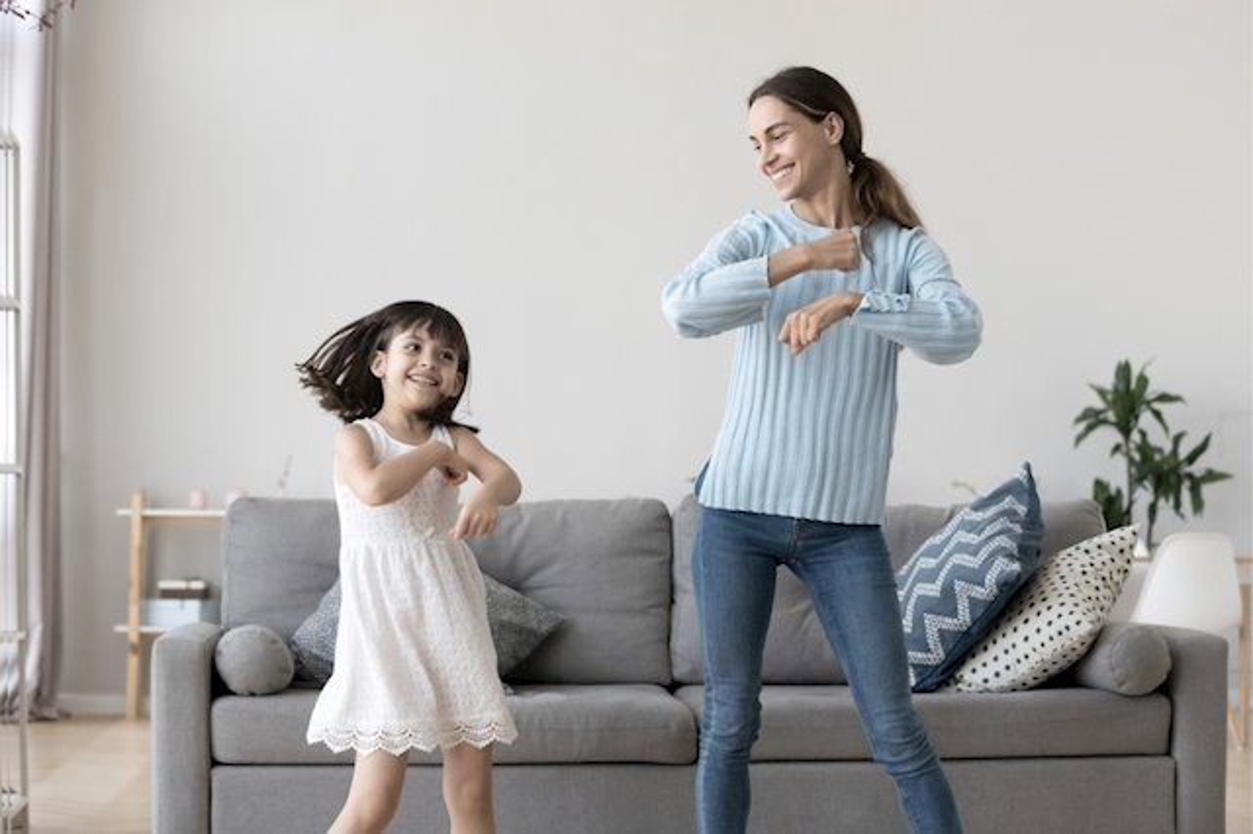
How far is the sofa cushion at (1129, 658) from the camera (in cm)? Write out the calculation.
Edge pixels: (1076, 667), (1171, 666)
Real span ≈ 18.8 cm
Span in the image = √((1171 − 1076)² + (667 − 666)²) = 95 px
Focal length ≈ 1700 px
Depth = focal length × real span / span in the image = 1700 × 18.8 / 95 = 336.4 cm
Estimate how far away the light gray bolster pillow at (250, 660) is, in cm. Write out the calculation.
Edge pixels: (213, 660), (294, 660)
Real span ≈ 15.8 cm
Span in the image = 294 − 213 = 81 px
Depth = focal length × real span / span in the image = 1700 × 15.8 / 81 = 331.6 cm
